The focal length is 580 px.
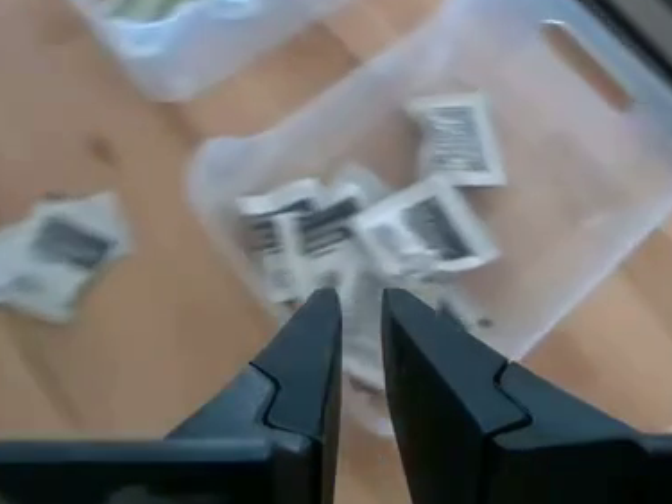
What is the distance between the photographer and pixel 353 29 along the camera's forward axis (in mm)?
342

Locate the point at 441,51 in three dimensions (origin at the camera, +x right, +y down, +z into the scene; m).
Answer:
(0.063, -0.120, 0.345)

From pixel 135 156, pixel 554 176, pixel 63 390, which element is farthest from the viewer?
pixel 554 176

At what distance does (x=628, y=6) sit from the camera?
353mm

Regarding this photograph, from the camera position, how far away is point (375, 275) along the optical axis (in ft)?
0.92

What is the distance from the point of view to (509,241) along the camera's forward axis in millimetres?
316

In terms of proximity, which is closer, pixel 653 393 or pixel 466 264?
pixel 466 264

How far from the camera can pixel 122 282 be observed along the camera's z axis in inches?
11.24

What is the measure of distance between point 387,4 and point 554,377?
23.3cm

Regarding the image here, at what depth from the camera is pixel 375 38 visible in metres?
0.34

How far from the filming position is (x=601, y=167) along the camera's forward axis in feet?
1.10

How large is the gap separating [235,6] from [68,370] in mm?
216

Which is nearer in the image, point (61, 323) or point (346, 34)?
point (61, 323)

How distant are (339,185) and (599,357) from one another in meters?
0.16

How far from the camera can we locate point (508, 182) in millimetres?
325

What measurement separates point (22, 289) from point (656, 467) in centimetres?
29.2

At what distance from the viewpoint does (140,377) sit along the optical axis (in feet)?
0.90

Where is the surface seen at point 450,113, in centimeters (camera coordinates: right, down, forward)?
(6.4, -7.7, 32.5)

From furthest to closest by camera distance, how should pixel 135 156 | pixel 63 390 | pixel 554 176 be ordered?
pixel 554 176 > pixel 135 156 > pixel 63 390

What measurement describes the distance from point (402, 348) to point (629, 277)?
0.898ft

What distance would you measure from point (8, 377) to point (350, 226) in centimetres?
17.5

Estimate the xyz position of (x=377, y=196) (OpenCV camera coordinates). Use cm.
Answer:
(2.1, -2.9, 29.8)

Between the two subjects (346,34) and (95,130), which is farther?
(346,34)
